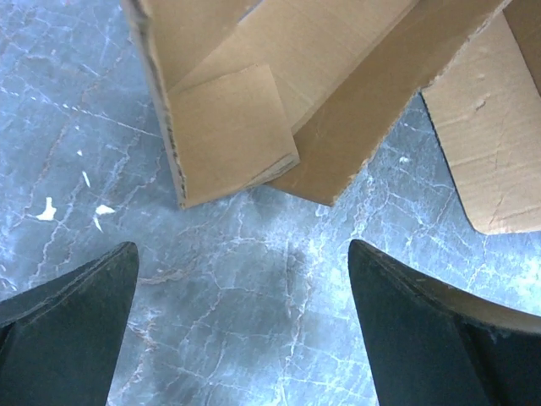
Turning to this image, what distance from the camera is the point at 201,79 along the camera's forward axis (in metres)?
0.183

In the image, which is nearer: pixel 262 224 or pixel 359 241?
pixel 359 241

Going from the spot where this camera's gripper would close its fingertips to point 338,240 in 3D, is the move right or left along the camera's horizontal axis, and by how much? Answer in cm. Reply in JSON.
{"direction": "right", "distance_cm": 4.6}

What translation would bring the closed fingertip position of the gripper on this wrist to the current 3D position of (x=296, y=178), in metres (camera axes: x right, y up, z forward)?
(0.023, 0.030, 0.009)

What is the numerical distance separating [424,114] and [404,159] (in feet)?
0.101

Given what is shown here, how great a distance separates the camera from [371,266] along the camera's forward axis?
0.123 meters

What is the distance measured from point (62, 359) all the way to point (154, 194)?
0.324ft

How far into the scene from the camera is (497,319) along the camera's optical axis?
0.074m

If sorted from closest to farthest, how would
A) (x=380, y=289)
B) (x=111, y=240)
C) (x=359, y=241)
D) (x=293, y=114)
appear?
(x=380, y=289)
(x=359, y=241)
(x=111, y=240)
(x=293, y=114)

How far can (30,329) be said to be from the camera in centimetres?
7.1

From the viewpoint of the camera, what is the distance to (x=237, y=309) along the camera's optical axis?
0.172 m

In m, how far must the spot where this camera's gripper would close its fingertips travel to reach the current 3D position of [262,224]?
0.035

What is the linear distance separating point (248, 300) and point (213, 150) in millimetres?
72

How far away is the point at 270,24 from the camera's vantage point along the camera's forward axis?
197 millimetres

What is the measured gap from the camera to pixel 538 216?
0.652 feet

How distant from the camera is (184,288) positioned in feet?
0.554

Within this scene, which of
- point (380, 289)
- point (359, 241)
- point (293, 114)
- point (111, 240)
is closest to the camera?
point (380, 289)

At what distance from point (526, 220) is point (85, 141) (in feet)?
0.751

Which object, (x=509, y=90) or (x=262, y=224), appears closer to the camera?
(x=262, y=224)

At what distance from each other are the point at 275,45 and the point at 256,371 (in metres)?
0.165

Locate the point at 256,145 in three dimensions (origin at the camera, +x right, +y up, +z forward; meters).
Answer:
(-0.007, 0.026, 0.166)

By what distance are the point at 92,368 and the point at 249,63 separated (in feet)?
0.510

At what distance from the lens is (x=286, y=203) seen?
0.186 metres

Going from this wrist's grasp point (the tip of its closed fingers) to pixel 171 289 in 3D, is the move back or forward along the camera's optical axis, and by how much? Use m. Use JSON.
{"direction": "forward", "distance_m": 0.019}

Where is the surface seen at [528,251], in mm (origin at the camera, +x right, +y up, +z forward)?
(143, -27, 211)

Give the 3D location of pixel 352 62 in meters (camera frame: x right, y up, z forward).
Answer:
(0.044, 0.077, 0.201)

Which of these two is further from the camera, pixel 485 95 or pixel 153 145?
pixel 485 95
